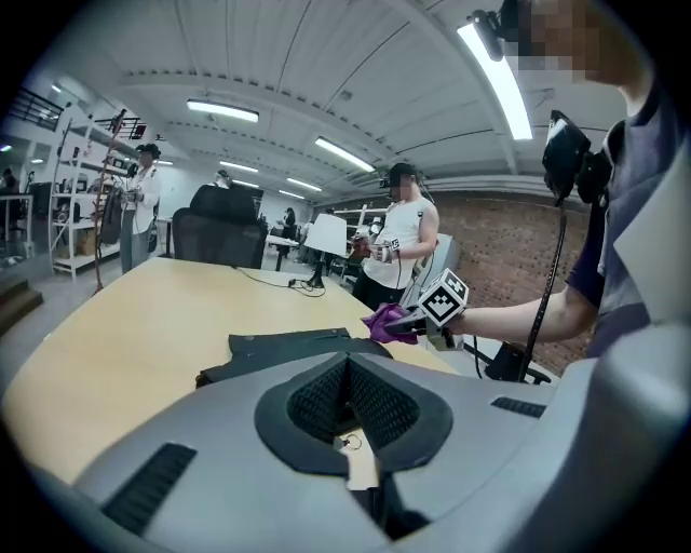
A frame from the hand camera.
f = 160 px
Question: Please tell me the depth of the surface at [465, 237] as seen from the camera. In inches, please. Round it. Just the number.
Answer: 89

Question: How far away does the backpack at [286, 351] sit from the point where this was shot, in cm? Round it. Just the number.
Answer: 31

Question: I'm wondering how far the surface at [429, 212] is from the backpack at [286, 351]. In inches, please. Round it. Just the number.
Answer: 35

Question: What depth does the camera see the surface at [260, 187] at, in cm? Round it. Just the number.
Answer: 477

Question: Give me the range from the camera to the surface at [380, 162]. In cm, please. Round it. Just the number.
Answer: 281

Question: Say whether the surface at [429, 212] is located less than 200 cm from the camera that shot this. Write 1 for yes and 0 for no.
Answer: 1

